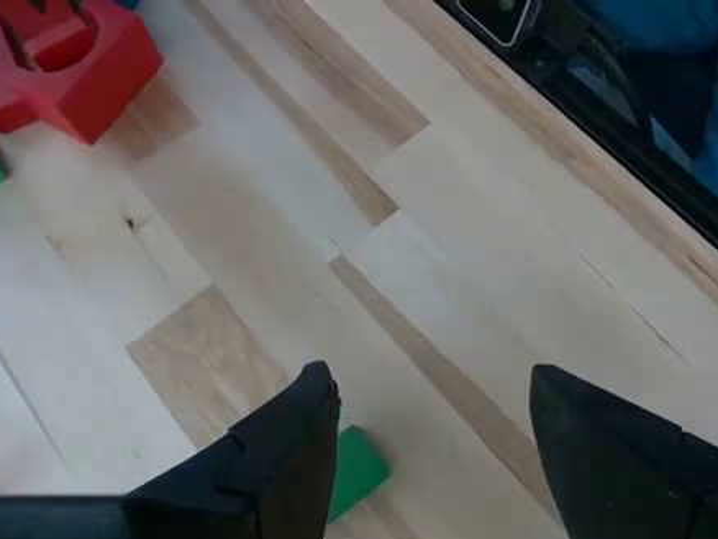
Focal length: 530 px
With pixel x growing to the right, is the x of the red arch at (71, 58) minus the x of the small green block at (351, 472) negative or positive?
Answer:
Negative
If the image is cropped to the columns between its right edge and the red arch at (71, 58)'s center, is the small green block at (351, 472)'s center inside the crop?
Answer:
Yes
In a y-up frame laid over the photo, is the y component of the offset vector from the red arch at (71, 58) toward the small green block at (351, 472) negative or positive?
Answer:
Negative
